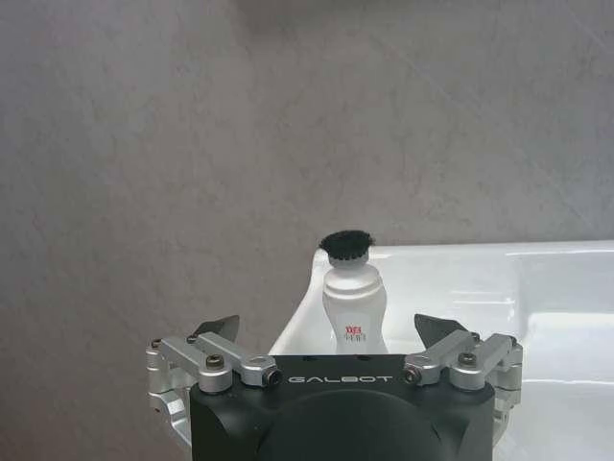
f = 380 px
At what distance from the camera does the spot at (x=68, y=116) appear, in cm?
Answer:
about 50.6 cm
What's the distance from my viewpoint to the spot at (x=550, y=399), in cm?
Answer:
about 29.5 cm
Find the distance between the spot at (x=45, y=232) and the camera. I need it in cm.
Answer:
about 59.7 cm
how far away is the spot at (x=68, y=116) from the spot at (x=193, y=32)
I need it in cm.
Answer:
about 22.8 cm
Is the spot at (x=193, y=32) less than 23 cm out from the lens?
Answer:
no
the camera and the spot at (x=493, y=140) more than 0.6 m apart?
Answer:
no
